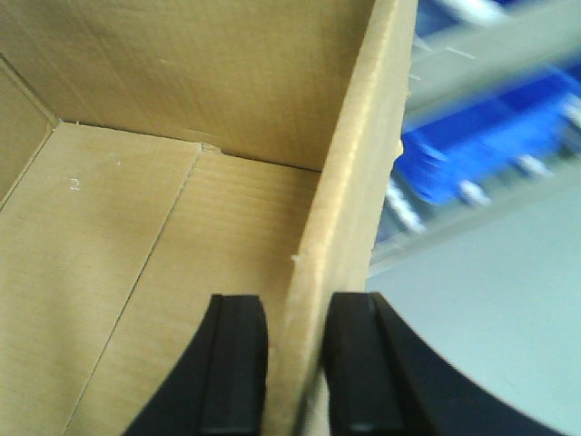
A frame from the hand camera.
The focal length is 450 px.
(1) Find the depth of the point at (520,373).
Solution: 109.4 centimeters
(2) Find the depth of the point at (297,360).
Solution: 8.8 centimeters
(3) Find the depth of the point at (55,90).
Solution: 36.4 centimeters
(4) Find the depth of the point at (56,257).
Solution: 33.5 centimeters
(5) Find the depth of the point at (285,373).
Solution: 8.7 centimeters
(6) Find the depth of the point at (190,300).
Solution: 30.2 centimeters
